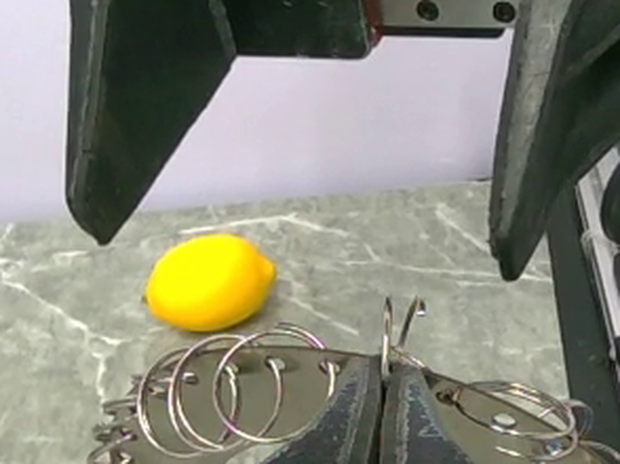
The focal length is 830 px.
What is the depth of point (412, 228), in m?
0.67
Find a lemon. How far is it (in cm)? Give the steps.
Position in the image: (211, 279)
Opposite edges: (148, 282), (273, 282)
Size in the image = 273 - 148 = 125 px
True size ~ 8.6 cm
Depth = focal length * true size / size in the image = 830 * 8.6 / 125 = 57.1 cm
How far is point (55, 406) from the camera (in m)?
0.55
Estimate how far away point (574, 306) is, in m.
0.57
